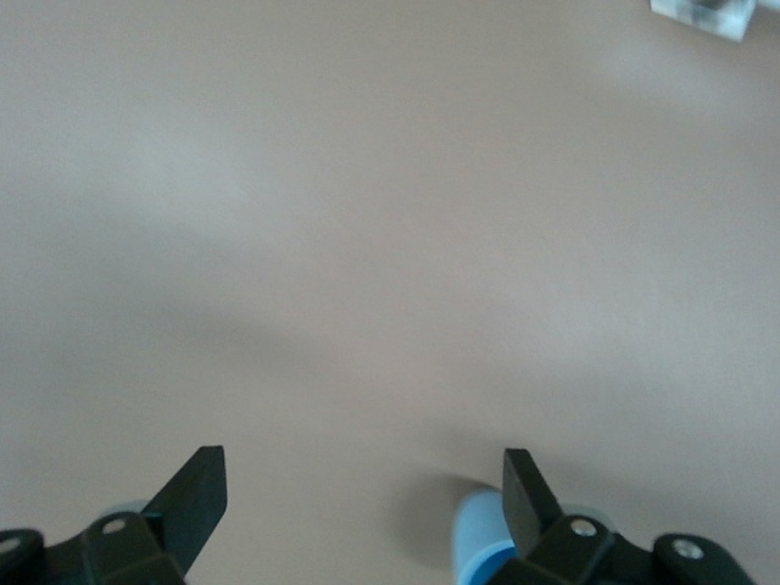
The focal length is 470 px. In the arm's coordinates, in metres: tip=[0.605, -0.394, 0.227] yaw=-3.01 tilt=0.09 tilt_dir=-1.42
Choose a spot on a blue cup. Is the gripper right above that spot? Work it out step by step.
Blue cup: pixel (483, 545)
Where the gripper would land: (382, 373)
Error right in the image ≈ 0.066 m
Error up in the image ≈ -0.098 m
Image right, in the arm's axes = (cos(yaw), sin(yaw)) = (cos(-3.01), sin(-3.01)) = (-0.991, -0.131)
Image up, in the arm's axes = (-sin(yaw), cos(yaw)) = (0.131, -0.991)
Move = error right × image right + error up × image up = 0.066 × (-0.991, -0.131) + (-0.098) × (0.131, -0.991) = (-0.078, 0.088) m
Target = tip + move = (0.605, -0.394) + (-0.078, 0.088) = (0.527, -0.306) m
Distance to move = √((-0.078)² + 0.088²) = 0.118 m
Lined up (within 0.02 m)? 0.118 ≥ 0.02, so no
